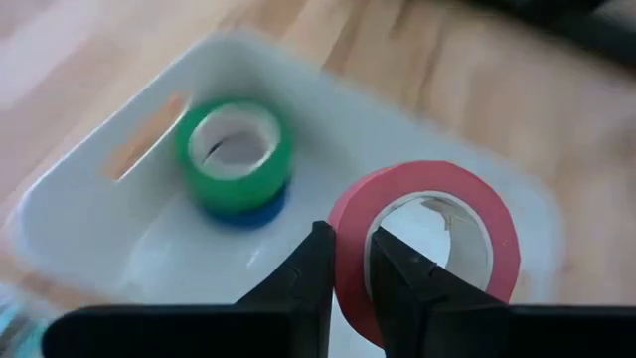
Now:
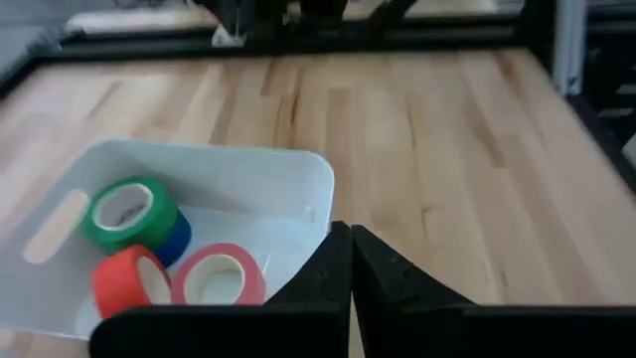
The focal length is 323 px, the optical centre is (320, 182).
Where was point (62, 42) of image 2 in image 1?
out of view
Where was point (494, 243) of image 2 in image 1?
hidden
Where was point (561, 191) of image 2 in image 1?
out of view
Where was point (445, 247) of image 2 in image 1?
hidden
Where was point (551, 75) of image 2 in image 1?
out of view
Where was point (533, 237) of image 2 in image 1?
out of view
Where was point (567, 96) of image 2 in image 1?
out of view
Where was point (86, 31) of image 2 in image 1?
out of view
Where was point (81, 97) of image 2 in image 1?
out of view
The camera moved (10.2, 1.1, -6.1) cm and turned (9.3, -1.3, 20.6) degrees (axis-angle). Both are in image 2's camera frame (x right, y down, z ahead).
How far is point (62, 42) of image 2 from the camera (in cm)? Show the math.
In image 1: out of view, so can't triangulate
Depth ≈ 48.0 cm
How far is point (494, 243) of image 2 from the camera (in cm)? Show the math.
In image 1: hidden, so can't triangulate
Depth ≈ 27.1 cm
